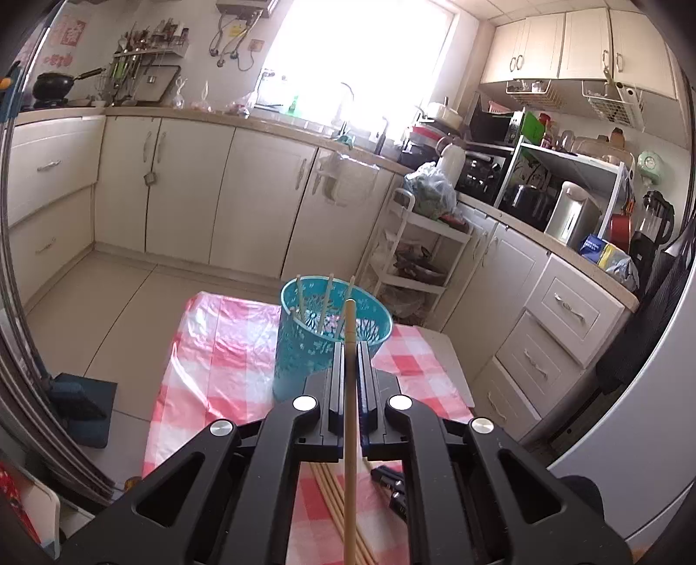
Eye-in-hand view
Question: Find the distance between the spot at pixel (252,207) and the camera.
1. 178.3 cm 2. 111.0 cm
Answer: 2. 111.0 cm

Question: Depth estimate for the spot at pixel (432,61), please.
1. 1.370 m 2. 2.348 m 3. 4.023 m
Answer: 1. 1.370 m

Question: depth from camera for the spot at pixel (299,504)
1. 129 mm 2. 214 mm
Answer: 2. 214 mm

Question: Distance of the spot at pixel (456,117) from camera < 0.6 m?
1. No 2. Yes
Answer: 1. No

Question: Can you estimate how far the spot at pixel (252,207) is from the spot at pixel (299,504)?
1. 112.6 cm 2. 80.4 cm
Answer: 1. 112.6 cm

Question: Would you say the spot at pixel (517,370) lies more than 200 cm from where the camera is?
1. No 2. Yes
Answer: 1. No

